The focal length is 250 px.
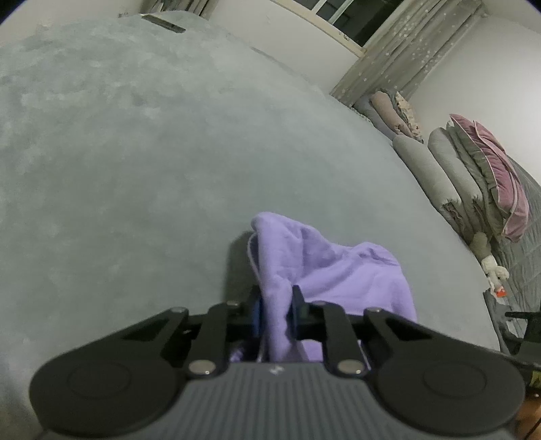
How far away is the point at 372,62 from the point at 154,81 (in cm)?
247.9

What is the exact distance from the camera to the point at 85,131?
14.7 centimetres

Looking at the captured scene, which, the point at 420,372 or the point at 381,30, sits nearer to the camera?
the point at 420,372

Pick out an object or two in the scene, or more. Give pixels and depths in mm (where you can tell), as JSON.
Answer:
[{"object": "lilac garment", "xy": [324, 267], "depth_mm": 184}, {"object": "grey plush bed", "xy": [142, 142], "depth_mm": 180}, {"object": "curtain", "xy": [405, 57], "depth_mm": 1874}, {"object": "small stuffed toy", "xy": [493, 270]}, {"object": "pink pillow", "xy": [490, 176], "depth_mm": 827}]

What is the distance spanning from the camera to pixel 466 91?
5.403 ft

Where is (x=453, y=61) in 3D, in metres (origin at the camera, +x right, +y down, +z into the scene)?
(1.964, -1.908, 1.777)

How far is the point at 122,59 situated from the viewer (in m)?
0.245

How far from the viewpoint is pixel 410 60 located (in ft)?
6.240

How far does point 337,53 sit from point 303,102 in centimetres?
203.4

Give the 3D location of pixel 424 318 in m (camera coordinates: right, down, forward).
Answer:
(0.194, 0.112, 0.275)

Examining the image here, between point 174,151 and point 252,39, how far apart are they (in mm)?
2384

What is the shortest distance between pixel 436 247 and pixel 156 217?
23.87 inches

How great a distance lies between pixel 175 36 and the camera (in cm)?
47.5

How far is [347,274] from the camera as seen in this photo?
191 mm

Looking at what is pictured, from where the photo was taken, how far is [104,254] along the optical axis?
11.3cm

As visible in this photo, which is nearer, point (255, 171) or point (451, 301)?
point (255, 171)

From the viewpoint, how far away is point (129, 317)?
0.338ft

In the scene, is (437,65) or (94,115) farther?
(437,65)
